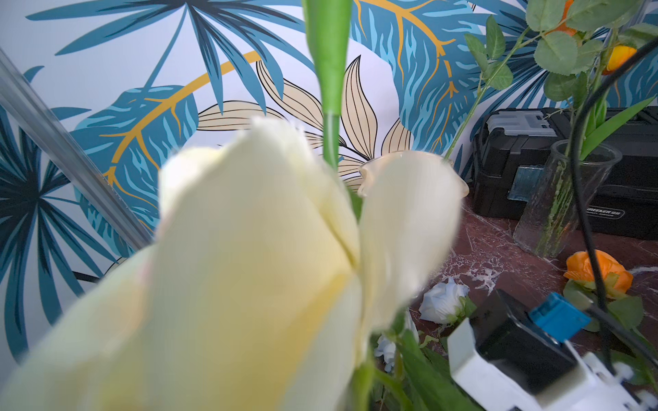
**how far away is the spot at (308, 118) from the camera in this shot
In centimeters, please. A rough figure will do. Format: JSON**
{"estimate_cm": 51}

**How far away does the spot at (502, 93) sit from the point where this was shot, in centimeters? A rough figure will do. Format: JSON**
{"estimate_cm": 59}

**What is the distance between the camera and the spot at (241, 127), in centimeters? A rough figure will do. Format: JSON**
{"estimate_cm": 49}

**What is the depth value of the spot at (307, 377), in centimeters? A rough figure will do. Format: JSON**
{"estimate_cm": 7}

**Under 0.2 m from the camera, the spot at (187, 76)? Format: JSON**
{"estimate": false}

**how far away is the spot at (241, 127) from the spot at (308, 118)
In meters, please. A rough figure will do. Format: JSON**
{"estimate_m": 0.14}

